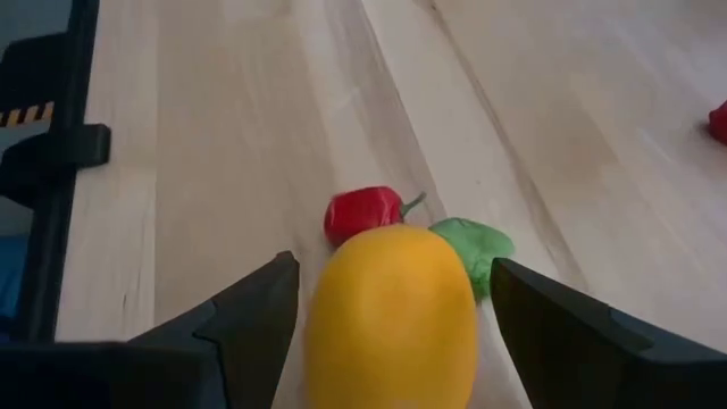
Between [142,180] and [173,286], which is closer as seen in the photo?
[173,286]

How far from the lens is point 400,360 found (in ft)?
0.320

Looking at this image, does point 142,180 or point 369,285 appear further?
point 142,180

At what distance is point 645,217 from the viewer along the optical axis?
169 mm

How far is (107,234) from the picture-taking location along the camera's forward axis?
0.183 m

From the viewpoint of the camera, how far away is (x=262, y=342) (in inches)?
3.02

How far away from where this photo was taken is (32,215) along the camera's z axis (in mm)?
190

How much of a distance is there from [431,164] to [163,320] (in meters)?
0.145

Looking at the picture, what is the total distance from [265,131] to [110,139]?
91mm

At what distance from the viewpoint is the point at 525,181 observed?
18.1 centimetres

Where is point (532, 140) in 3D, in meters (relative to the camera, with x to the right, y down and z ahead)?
(0.086, -0.034, 0.192)

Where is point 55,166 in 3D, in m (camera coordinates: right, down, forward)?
(-0.169, -0.021, 0.198)

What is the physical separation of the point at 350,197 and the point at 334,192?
29 millimetres

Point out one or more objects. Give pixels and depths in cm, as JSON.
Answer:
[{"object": "yellow-orange lemon", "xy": [391, 312], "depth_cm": 10.1}]

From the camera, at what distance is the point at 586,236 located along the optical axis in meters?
0.166

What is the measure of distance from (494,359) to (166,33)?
0.912ft

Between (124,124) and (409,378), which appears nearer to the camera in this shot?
(409,378)

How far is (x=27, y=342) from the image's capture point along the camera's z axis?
0.519 ft
